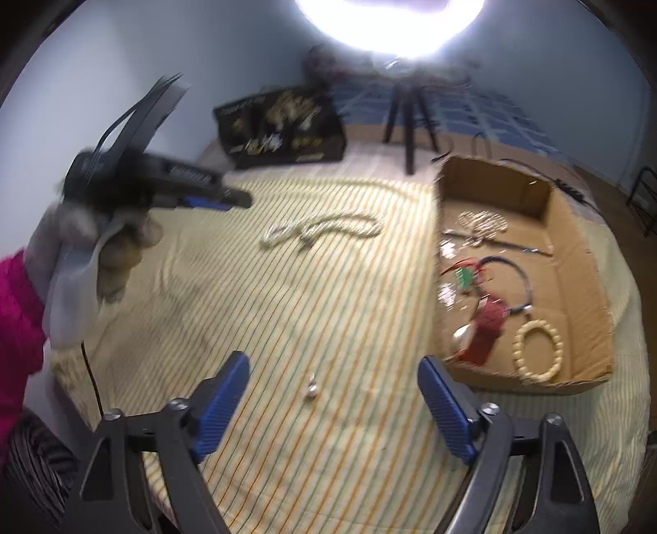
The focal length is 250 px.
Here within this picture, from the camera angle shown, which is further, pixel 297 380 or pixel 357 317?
pixel 357 317

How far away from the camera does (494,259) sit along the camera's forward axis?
0.234 meters

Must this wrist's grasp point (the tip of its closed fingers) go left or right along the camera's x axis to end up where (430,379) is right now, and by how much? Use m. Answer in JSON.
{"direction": "right", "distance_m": 0.040}

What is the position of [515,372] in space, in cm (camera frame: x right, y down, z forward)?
(15.9, 7.4, 16.4)

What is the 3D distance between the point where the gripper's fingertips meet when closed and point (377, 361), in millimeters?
87

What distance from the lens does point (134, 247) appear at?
0.505 feet

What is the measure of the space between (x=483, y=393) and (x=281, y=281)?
225 millimetres

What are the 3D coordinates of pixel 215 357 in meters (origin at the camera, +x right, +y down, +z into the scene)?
(-0.115, 0.072, 0.227)

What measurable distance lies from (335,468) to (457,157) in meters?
0.351

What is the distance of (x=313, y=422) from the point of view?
181mm

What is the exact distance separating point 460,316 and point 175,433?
22.3cm

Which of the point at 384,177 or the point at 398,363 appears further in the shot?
the point at 384,177

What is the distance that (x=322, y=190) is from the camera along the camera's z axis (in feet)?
1.159

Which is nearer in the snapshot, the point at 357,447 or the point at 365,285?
the point at 357,447

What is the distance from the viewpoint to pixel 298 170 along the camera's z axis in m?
0.409

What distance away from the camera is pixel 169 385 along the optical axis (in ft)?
0.700

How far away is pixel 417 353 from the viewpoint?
0.654ft

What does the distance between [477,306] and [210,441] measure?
230 millimetres

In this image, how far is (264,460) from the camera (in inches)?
6.49

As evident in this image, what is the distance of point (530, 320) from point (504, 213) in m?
0.158

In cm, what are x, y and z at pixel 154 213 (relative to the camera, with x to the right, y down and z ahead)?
(-37.0, -15.1, 42.1)

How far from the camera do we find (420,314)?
21.9 centimetres

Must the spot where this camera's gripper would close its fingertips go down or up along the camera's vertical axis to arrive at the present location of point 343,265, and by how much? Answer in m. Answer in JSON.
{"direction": "up", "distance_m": 0.058}

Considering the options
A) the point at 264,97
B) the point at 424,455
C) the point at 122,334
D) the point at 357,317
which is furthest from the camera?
the point at 264,97

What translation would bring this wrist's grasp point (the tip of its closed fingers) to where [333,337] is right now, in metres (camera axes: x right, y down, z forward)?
(0.002, 0.010, 0.091)

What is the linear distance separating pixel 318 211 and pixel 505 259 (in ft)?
0.790

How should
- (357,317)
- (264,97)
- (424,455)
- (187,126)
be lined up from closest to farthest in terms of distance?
(424,455) < (357,317) < (264,97) < (187,126)
